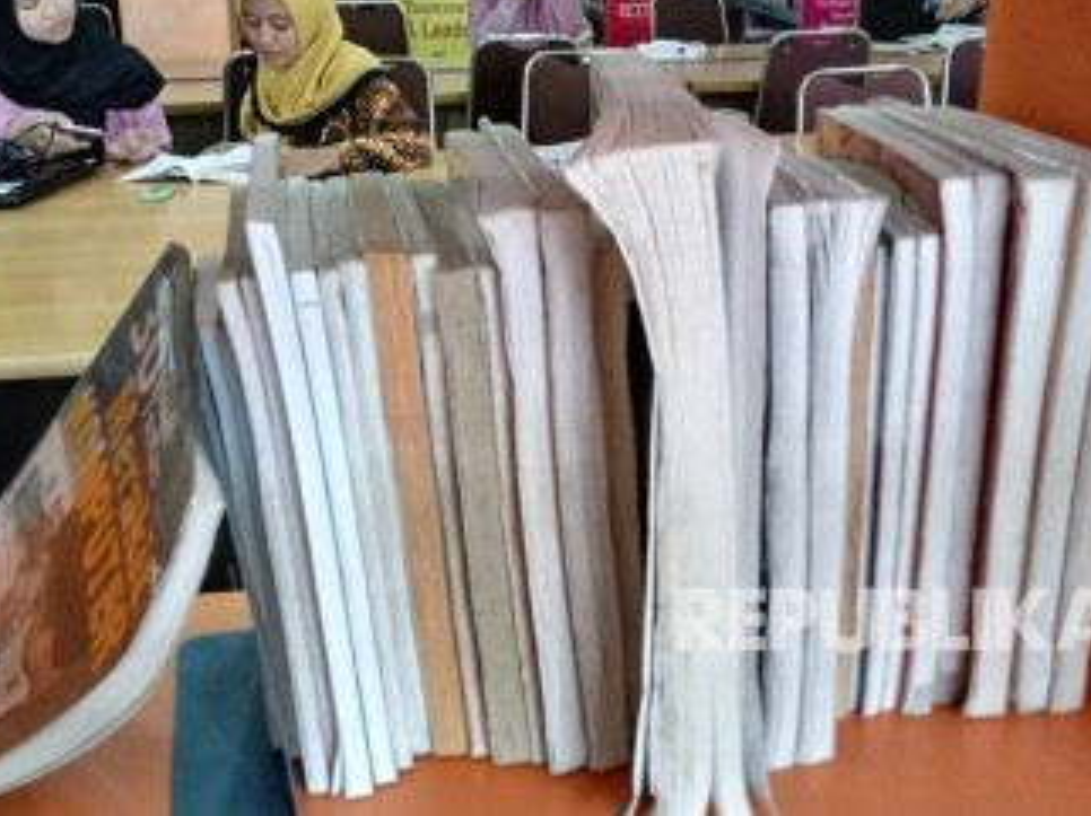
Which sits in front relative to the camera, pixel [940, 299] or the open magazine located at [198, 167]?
pixel [940, 299]
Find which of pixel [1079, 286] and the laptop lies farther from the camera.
laptop
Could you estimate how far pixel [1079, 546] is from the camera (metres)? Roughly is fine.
1.5
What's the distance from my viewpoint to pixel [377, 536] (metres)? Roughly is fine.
1.4
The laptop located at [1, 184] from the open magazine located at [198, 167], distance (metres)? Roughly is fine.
0.3
